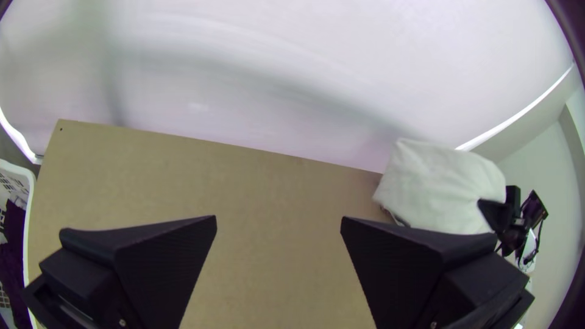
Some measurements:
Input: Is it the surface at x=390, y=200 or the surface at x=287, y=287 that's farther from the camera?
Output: It would be the surface at x=390, y=200.
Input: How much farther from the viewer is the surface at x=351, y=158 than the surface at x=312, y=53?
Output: 35.0 cm, approximately.
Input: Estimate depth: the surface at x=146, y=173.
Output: That's 34.0 cm.
